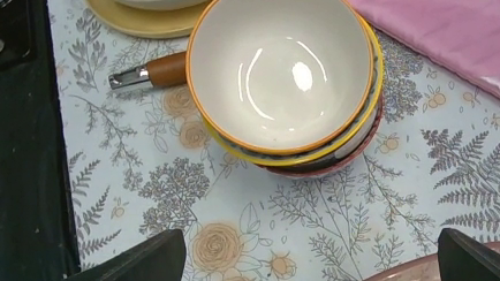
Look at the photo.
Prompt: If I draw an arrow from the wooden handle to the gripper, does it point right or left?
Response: right

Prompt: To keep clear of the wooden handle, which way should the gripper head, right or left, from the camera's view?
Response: right

